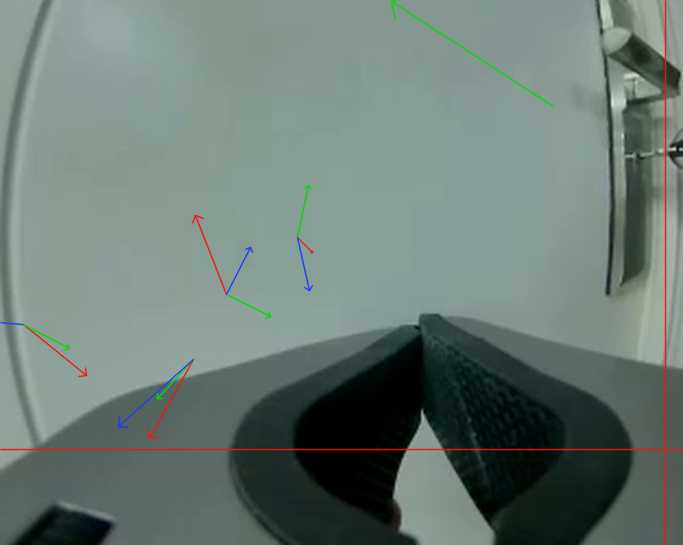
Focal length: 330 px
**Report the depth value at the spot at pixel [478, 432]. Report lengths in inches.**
Approximately 3.4in

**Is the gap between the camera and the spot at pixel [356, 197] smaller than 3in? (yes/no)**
No

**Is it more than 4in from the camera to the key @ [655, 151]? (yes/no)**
Yes

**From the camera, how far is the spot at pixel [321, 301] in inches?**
Approximately 7.3in

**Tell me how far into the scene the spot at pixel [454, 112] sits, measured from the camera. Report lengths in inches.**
Approximately 7.1in

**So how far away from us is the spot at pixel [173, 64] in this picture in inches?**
Approximately 5.4in

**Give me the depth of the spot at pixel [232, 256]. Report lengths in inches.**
Approximately 6.6in

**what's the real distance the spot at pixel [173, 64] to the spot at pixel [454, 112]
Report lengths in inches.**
Approximately 6.5in

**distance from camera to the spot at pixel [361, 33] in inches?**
Approximately 6.1in

